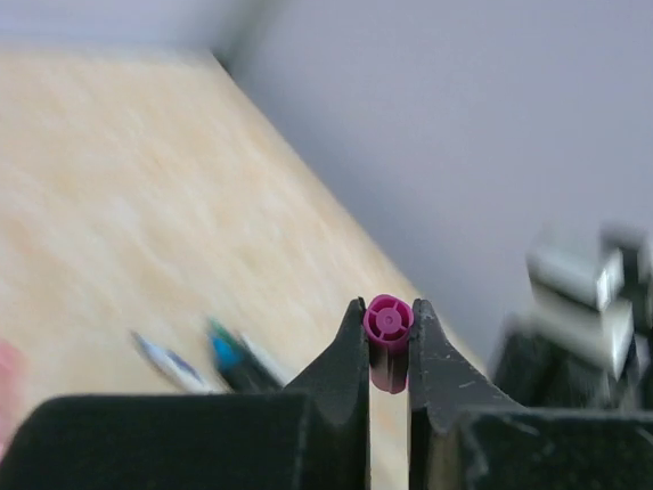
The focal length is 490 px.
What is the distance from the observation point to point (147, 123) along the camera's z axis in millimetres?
594

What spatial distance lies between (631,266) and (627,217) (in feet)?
1.248

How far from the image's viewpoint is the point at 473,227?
674mm

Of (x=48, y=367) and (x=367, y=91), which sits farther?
(x=367, y=91)

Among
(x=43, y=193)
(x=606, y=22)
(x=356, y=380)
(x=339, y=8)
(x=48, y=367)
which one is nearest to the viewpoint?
(x=356, y=380)

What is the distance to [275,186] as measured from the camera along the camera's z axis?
2.138 ft

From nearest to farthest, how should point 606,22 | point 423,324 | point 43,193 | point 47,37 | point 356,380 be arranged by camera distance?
point 356,380 < point 423,324 < point 43,193 < point 606,22 < point 47,37

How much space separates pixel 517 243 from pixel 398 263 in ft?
0.556

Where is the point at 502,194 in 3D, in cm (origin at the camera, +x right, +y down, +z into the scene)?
(23.7, -6.8, 63.9)

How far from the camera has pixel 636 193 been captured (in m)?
0.545

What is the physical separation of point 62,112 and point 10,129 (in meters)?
0.060

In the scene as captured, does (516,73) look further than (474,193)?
No

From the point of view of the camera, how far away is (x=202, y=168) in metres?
0.596

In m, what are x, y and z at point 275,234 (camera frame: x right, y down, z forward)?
(-0.058, -0.013, 0.592)

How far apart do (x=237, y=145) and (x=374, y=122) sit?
0.652ft

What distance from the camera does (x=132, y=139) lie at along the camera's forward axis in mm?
565

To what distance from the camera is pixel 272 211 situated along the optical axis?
61.8 cm

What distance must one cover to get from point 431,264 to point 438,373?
25.17 inches

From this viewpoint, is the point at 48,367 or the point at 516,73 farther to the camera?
the point at 516,73

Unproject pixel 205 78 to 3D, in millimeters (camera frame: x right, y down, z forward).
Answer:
(-167, -235, 722)

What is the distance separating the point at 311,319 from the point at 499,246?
29.3 cm

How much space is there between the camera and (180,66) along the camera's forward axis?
707 millimetres

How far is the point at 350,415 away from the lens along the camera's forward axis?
0.223ft
